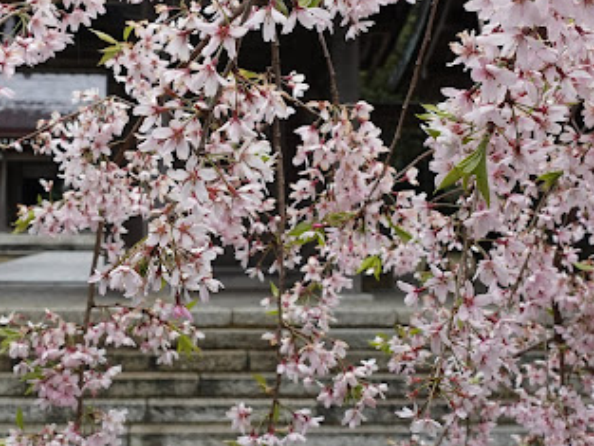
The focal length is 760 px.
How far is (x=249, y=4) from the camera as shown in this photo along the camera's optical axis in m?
1.28

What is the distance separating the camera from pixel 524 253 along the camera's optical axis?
2189mm

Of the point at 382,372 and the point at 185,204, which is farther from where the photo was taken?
the point at 382,372

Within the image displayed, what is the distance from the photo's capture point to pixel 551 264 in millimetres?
2536

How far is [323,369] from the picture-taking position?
207 centimetres

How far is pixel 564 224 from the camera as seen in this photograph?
3601mm

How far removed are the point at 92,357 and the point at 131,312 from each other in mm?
181

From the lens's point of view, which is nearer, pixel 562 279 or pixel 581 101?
pixel 581 101

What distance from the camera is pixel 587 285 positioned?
3.35 m

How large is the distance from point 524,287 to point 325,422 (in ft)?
11.8

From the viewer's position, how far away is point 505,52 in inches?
44.2

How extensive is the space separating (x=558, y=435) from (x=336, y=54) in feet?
18.2

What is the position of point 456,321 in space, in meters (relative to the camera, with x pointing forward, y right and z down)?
(1.89, 0.38, 0.24)

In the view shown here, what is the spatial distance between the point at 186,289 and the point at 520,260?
1.34 metres

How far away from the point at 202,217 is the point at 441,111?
1.65ft

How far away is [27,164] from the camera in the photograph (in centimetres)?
1996

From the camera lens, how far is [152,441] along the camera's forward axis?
5.41 m

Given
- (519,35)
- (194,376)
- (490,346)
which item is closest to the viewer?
(519,35)

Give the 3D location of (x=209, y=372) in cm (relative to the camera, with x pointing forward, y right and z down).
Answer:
(606, -71, 120)

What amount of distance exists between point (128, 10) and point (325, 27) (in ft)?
22.0

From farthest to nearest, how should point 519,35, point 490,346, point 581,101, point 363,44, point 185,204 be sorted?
1. point 363,44
2. point 490,346
3. point 581,101
4. point 185,204
5. point 519,35

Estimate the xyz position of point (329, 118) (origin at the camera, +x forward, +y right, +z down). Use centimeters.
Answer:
(239, 10, -33)

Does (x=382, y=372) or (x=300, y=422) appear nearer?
(x=300, y=422)
